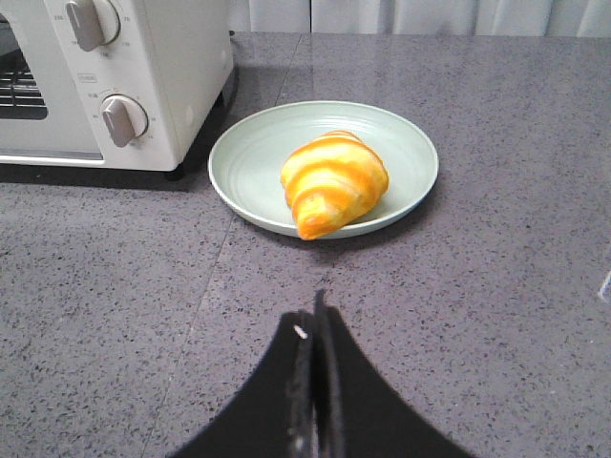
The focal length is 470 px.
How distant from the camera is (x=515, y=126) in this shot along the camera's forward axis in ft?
1.59

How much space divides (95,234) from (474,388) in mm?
298

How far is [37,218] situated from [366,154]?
277 millimetres

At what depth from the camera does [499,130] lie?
1.577 feet

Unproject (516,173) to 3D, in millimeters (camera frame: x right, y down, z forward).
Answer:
(191, -40, 424)

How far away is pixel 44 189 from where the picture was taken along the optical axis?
42.7 centimetres

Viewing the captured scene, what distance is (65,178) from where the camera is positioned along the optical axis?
43.7 centimetres

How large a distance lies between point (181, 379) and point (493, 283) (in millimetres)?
215

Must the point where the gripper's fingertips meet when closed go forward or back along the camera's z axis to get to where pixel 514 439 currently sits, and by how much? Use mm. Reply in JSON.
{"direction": "forward", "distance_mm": 132}

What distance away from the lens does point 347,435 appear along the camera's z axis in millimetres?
65

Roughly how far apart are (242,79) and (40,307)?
368mm

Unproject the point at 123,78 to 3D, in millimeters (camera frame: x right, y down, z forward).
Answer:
(-130, -101, 343)

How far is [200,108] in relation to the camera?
1.424 feet

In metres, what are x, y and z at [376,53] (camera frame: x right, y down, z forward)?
(0.100, -0.221, 0.636)

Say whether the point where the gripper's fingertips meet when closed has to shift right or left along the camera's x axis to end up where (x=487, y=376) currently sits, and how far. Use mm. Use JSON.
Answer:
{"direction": "right", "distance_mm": 104}

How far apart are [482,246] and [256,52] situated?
1.424ft

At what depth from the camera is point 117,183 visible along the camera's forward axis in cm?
43.0

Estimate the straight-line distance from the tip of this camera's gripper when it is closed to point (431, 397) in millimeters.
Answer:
180

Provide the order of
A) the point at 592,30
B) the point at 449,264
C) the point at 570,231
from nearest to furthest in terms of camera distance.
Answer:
the point at 449,264, the point at 570,231, the point at 592,30

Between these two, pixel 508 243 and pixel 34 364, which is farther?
pixel 508 243

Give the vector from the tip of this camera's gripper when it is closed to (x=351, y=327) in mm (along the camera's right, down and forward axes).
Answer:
(29, 39, 187)

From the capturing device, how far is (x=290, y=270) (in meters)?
0.34

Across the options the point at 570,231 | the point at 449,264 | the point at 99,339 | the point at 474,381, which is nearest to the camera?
the point at 474,381

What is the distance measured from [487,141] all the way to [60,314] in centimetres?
39.9

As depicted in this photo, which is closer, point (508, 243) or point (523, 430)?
point (523, 430)

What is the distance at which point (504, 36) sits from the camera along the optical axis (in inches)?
26.21

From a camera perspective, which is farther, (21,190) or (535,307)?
(21,190)
